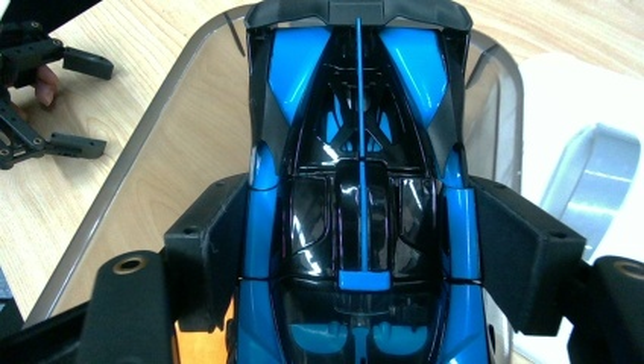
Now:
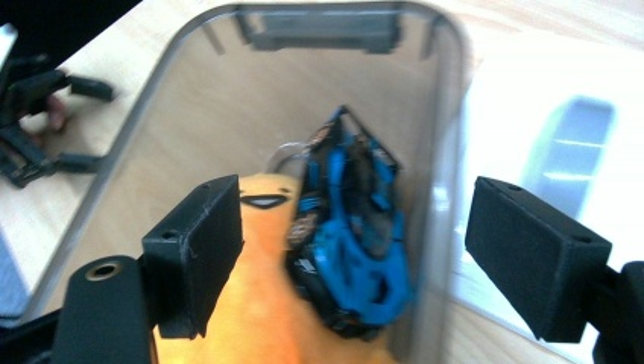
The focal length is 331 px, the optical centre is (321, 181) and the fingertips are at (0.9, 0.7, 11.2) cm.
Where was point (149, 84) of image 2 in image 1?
[167, 79]
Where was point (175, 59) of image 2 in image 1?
[198, 56]
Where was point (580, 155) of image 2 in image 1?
[610, 189]
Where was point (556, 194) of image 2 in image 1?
[583, 226]
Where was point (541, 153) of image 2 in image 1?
[567, 182]
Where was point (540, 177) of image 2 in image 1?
[567, 207]
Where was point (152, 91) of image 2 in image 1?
[171, 89]
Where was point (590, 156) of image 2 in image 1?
[619, 191]
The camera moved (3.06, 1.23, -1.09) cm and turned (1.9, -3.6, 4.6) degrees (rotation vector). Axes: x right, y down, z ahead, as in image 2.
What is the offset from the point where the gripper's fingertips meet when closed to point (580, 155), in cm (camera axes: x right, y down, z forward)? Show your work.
Same point in image 1: (610, 189)
Lens distortion: small
Without the rotation = (610, 189) rotated by (-1.9, 3.6, -4.6) degrees = (649, 175)
Parallax in x = 649 - 580 = 69 px
Pixels from centre = 649 - 321 = 328 px
Depth = (focal length · move right - pixels from centre · move ahead) / parallax = (331 · 3.06 - 328 · (-1.09)) / 69 = (1012.86 - (-357.52)) / 69 = 1370.38 / 69 = 19.9 cm
Right of the camera ≈ 15.8 cm
Down from the camera ≈ -1.6 cm
Offset = (right, down, depth) - fingertips = (15.8, -1.6, 19.9) - (0.9, 0.7, 11.2) = (14.9, -2.3, 8.7) cm
If I closed now, would that point be between the fingertips? no
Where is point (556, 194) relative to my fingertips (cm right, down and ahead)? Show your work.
Same point in image 1: (583, 226)
Lens distortion: small
Without the rotation = (583, 226) rotated by (-1.9, 3.6, -4.6) degrees = (623, 217)
Parallax in x = 623 - 556 = 67 px
Pixels from centre = 623 - 321 = 302 px
Depth = (focal length · move right - pixels from centre · move ahead) / parallax = (331 · 3.06 - 302 · (-1.09)) / 67 = (1012.86 - (-329.18)) / 67 = 1342.04 / 67 = 20.0 cm
Right of the camera ≈ 14.4 cm
Down from the camera ≈ 0.8 cm
Offset = (right, down, depth) - fingertips = (14.4, 0.8, 20.0) - (0.9, 0.7, 11.2) = (13.5, 0.1, 8.8) cm
If I closed now, would that point be between the fingertips? no
